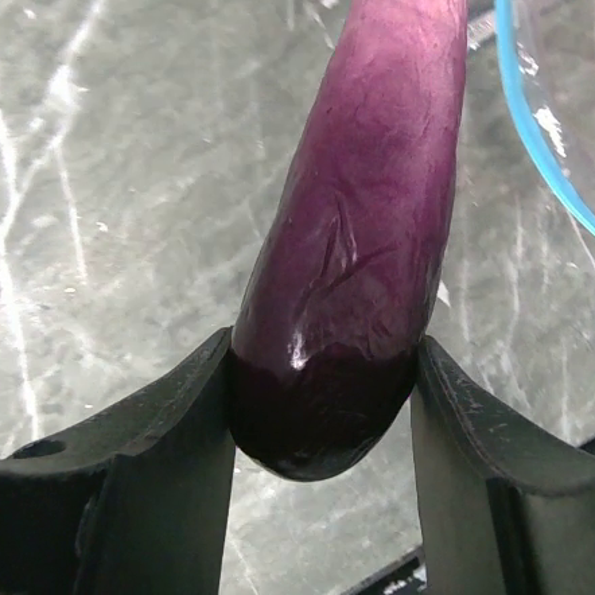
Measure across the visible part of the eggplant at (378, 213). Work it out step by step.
True size ≈ 3.8 cm
Opposite edges: (285, 190), (448, 231)
Size in the image = √((448 − 285)² + (231 − 190)²) = 168 px
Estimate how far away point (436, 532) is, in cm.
10.3
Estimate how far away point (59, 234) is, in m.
0.242
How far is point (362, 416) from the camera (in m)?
0.120
